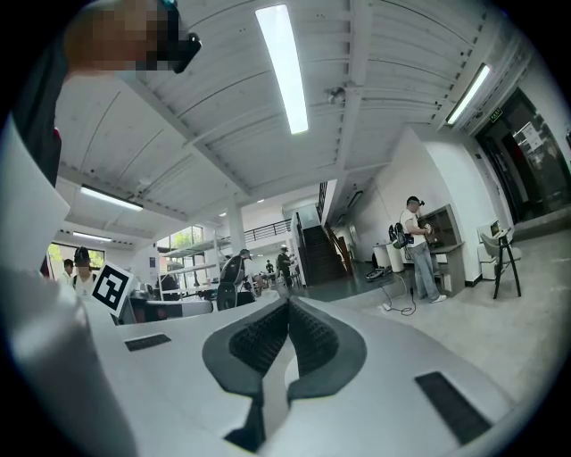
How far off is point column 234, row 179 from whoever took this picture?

8.1 feet

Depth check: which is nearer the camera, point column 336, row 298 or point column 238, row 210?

point column 336, row 298

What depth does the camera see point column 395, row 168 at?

8.4 feet

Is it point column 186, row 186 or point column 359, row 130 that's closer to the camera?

point column 359, row 130

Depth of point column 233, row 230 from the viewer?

9.8 feet

